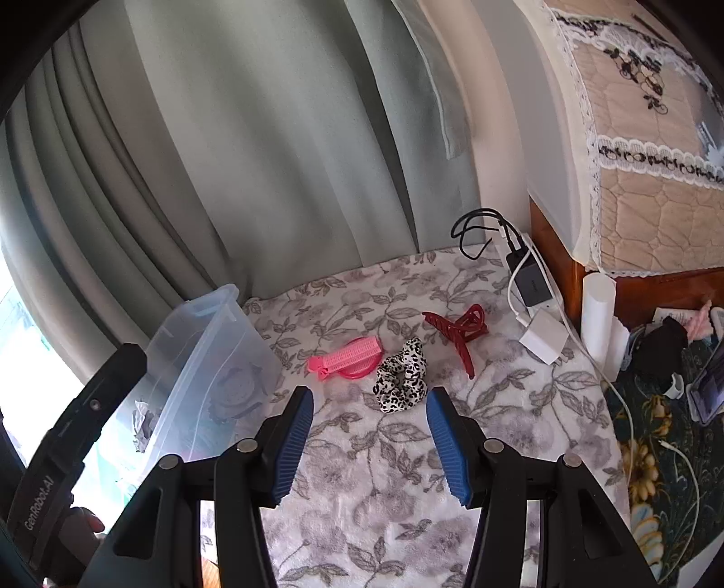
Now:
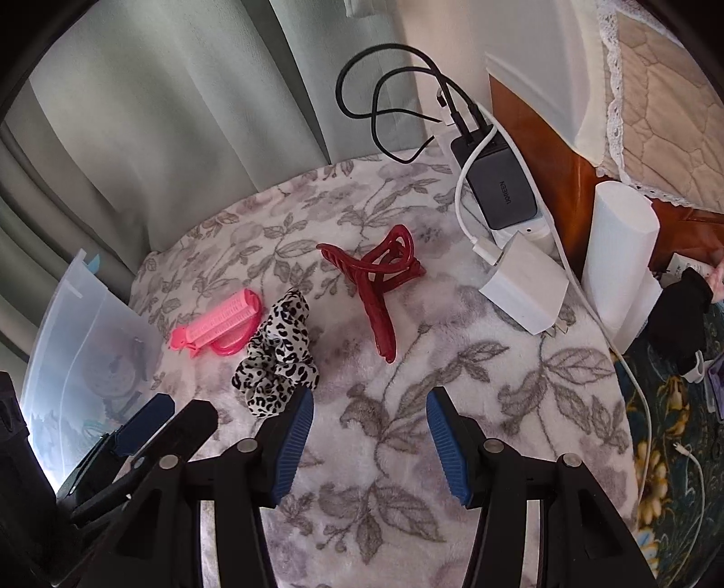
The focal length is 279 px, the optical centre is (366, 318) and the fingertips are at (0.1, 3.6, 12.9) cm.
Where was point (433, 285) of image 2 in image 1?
[493, 339]
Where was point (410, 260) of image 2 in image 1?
[481, 325]
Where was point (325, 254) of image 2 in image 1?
[428, 319]
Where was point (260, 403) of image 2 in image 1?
[394, 401]
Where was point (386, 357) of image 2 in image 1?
[470, 377]
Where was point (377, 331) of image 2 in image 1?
[466, 363]
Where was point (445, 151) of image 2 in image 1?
[499, 251]
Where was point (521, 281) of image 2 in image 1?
[541, 334]
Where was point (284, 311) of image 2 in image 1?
[417, 347]
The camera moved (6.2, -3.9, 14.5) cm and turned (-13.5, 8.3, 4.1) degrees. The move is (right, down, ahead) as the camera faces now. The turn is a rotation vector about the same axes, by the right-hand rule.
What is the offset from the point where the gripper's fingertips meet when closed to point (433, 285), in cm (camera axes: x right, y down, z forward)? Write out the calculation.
Match in image 1: (493, 339)
Lens distortion: too large to triangulate
Estimated depth ≈ 20.5 cm
Right of the camera = (x - centre x) · depth / focal length = (433 - 366) · 20.5 / 279 = 4.9 cm
Down from the camera = (y - centre y) · depth / focal length = (285 - 318) · 20.5 / 279 = -2.4 cm
Offset = (right, down, depth) - fingertips = (4.9, -2.4, 20.5) - (0.1, 3.6, 12.9) = (4.8, -6.0, 7.6) cm
Between the fingers? no
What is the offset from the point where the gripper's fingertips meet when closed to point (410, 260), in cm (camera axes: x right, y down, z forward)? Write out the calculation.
Match in image 1: (481, 325)
Lens distortion: too large to triangulate
Estimated depth ≈ 18.6 cm
Right of the camera = (x - centre x) · depth / focal length = (410 - 366) · 18.6 / 279 = 2.9 cm
Down from the camera = (y - centre y) · depth / focal length = (260 - 318) · 18.6 / 279 = -3.9 cm
Offset = (right, down, depth) - fingertips = (2.9, -3.9, 18.6) - (0.1, 3.6, 12.9) = (2.8, -7.5, 5.7) cm
Between the fingers? no
